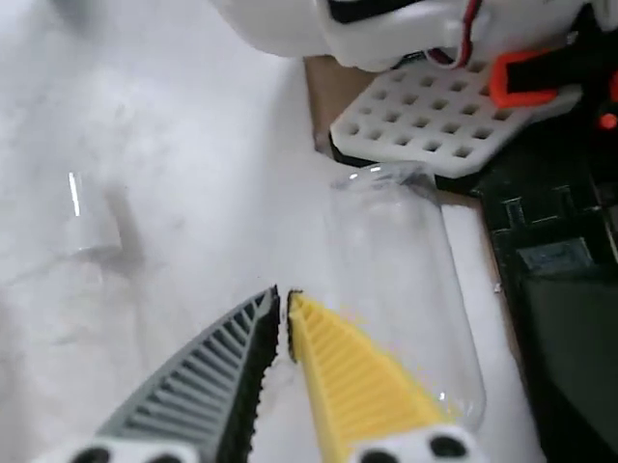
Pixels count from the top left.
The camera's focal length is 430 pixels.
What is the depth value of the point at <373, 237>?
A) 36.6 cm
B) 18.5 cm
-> B)
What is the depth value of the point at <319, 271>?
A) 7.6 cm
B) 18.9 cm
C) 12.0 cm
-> B)
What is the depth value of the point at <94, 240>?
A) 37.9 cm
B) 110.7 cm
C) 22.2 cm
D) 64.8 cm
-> C)
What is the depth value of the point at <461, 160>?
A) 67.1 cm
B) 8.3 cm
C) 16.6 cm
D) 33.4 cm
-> C)
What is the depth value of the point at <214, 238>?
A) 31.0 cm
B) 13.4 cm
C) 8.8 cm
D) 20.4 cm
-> D)
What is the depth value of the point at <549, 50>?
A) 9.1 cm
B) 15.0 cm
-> B)
